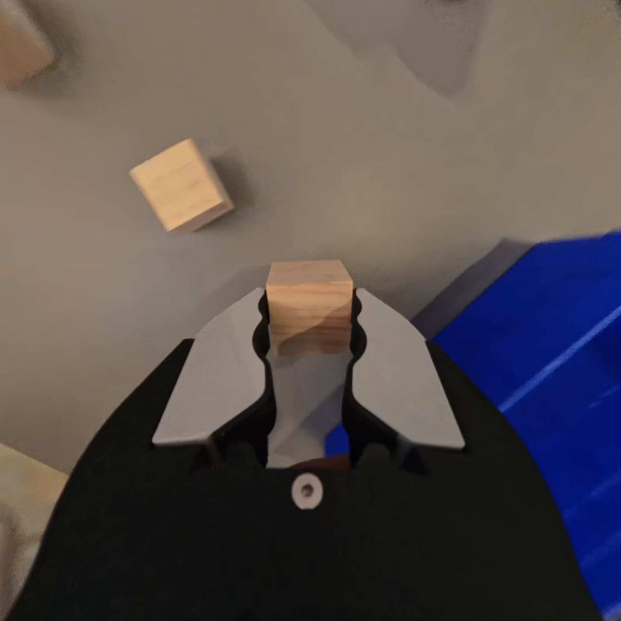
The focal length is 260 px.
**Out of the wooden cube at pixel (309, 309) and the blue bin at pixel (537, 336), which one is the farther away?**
The blue bin.

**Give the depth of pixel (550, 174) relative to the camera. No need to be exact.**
0.21 m.

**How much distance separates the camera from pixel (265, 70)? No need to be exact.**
0.18 m.

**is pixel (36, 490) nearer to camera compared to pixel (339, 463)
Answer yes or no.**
No.

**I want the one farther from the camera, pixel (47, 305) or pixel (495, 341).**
Pixel (47, 305).

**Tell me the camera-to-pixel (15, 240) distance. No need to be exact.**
0.19 m.

